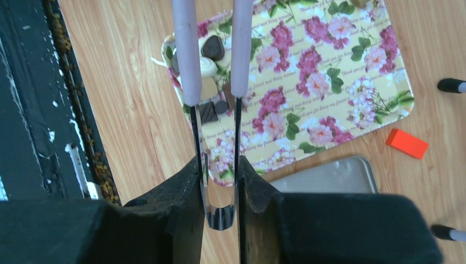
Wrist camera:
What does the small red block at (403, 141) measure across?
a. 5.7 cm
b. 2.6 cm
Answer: b
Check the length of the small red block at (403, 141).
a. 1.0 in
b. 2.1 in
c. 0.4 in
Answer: b
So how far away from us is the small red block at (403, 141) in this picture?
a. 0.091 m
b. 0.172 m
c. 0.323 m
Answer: c
